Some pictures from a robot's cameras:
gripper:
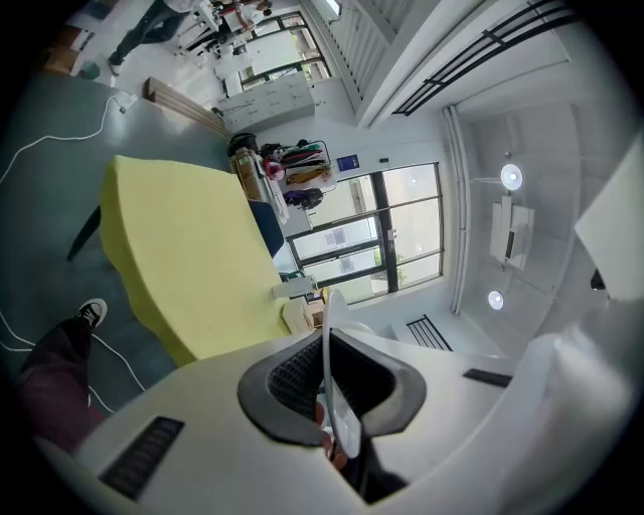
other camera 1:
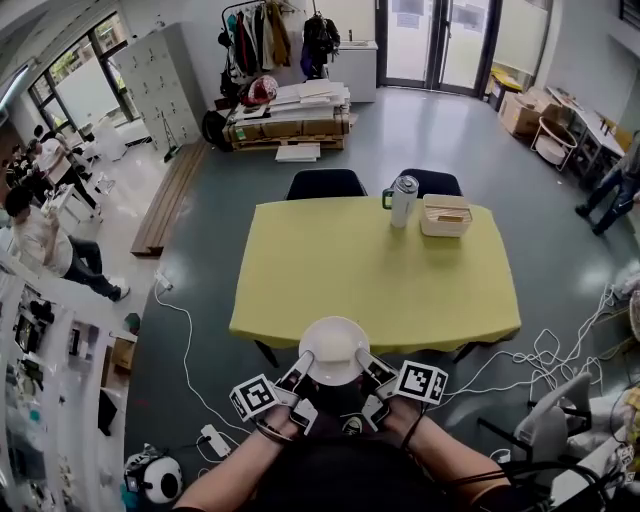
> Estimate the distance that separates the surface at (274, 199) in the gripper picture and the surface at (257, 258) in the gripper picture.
1.7 m.
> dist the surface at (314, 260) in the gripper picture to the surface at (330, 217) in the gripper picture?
1.2 m.
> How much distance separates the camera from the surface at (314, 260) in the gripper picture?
4.1 m.
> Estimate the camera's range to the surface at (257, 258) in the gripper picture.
0.7 m.
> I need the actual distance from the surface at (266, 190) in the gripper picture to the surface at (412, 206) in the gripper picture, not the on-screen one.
3.6 m.
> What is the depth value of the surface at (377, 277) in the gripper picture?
4.4 m.
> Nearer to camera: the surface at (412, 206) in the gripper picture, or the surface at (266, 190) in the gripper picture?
The surface at (266, 190) in the gripper picture.
